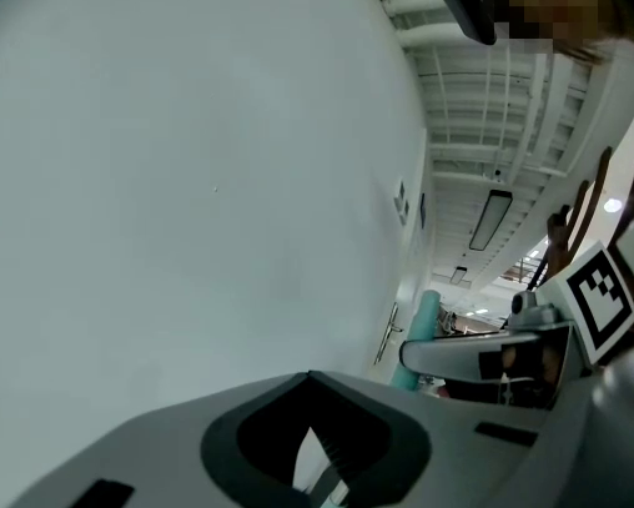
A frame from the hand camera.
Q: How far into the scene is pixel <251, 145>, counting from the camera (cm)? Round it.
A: 18 centimeters
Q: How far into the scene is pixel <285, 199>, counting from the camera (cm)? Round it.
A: 23 centimeters
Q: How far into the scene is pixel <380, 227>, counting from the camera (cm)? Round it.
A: 53 centimeters
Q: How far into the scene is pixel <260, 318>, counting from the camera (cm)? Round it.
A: 22 centimeters
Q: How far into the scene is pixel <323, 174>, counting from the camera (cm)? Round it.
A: 28 centimeters
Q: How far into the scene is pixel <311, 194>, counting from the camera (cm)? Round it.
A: 27 centimeters
